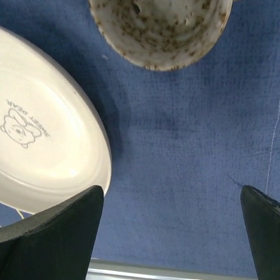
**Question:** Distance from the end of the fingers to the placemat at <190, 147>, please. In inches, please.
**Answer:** 2.6 in, roughly.

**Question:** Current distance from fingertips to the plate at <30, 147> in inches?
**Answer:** The fingertips are 6.9 in from the plate at <30, 147>.

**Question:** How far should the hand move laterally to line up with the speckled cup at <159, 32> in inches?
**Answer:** Maybe 0.3 in to the left.

